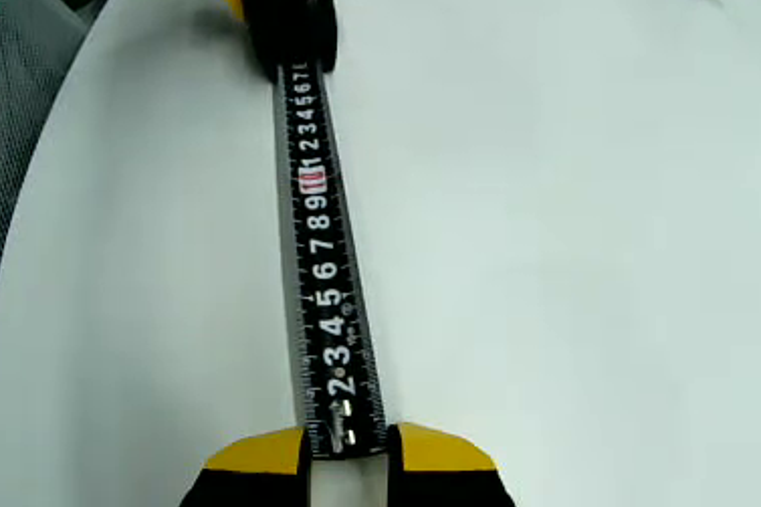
Q1. Estimate the distance from the camera to the black tape measure. (in millimetres) Digits only.
A1. 145

Q2. The black tape measure width, in millimetres? Digits only.
A2. 24

